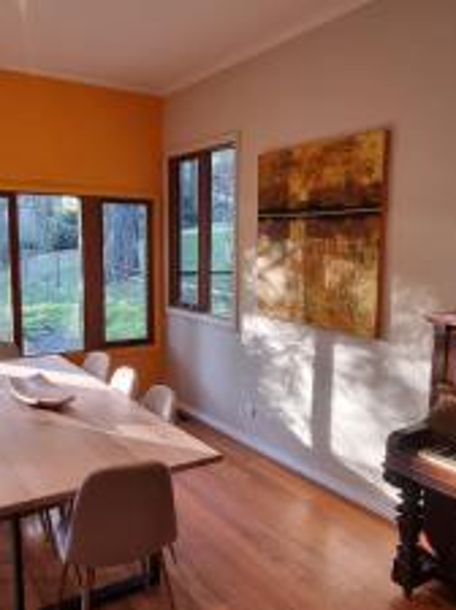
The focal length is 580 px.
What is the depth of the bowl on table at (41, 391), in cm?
286.5
